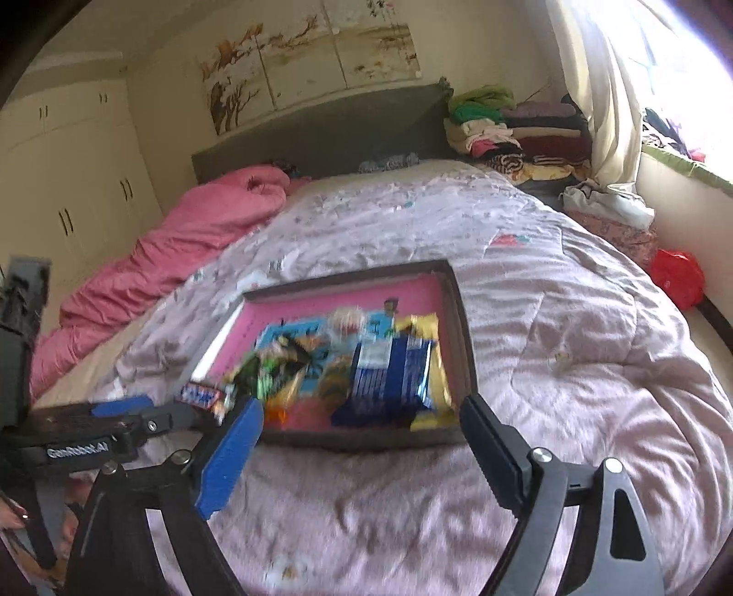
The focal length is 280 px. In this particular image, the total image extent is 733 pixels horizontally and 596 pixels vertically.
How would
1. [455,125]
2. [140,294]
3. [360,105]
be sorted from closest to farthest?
[140,294] → [455,125] → [360,105]

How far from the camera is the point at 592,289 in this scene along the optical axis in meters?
0.24

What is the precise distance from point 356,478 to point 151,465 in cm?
21.4

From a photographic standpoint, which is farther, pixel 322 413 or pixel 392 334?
pixel 392 334

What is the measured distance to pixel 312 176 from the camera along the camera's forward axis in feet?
6.18

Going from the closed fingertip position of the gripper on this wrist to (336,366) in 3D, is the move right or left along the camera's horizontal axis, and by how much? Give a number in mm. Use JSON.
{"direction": "left", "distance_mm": 24}

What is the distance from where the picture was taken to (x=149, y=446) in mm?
211

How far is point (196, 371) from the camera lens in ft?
0.96

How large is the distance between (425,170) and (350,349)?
135.4cm

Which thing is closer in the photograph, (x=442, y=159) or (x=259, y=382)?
(x=259, y=382)

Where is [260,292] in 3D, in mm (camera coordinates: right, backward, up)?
(-153, -399, 42)

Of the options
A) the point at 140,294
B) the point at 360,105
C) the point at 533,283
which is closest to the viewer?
the point at 533,283

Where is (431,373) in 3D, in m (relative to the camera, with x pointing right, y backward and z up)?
(0.049, -0.196, -0.038)

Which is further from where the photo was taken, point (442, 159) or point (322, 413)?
point (442, 159)

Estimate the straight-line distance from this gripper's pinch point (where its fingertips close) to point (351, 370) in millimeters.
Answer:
62

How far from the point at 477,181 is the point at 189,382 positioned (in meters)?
0.94

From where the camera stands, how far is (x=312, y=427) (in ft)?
0.68

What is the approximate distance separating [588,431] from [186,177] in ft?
10.00

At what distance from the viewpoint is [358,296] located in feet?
1.18

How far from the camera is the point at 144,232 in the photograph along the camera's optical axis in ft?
6.77

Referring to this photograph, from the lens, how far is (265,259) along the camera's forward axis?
0.57m

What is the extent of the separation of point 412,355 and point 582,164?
1.81 metres

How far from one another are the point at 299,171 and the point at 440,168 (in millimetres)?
1115

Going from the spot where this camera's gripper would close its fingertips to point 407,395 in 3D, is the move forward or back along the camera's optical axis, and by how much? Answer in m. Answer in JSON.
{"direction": "forward", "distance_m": 0.037}

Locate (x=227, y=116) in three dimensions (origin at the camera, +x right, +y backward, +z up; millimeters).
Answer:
(-1187, -1763, 1787)

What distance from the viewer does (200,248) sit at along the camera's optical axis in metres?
0.73

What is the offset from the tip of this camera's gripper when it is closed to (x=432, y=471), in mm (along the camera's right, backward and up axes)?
(45, -37, -65)
